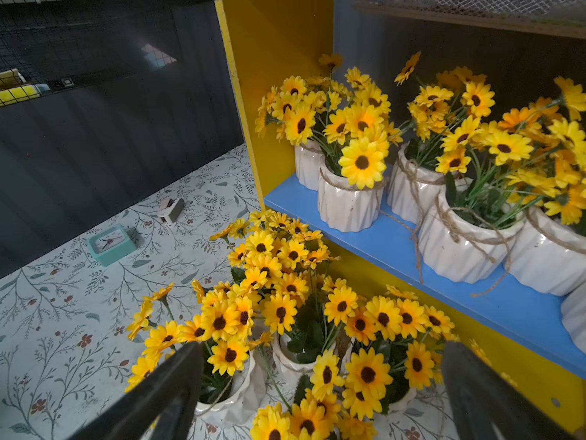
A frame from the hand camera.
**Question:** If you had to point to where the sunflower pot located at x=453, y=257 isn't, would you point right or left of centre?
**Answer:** Left.

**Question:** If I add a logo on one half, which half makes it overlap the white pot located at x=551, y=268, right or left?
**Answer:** Right.

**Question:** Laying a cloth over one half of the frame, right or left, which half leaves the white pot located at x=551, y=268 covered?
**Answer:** Right.

